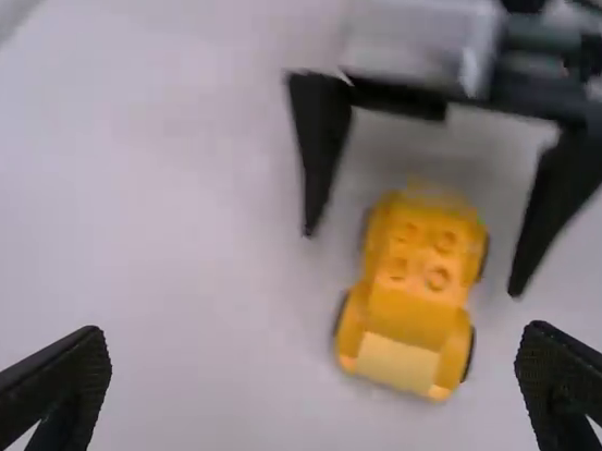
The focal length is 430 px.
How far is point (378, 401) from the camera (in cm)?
19.0
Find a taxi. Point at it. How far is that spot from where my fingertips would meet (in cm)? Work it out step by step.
Where the fingertips would meet: at (314, 348), depth ≈ 9.5 cm
Taxi: at (412, 300), depth ≈ 16.6 cm
Forward = object depth − fingertip depth = 16.6 − 9.5 = 7.1 cm
Right of the fingertips ≈ 3.9 cm
Down from the fingertips ≈ 0.7 cm
Distance = √(forward² + right² + down²) = √(7.1² + 3.9² + 0.7²) = 8.1 cm
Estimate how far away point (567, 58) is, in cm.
15.0
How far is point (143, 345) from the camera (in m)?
0.212
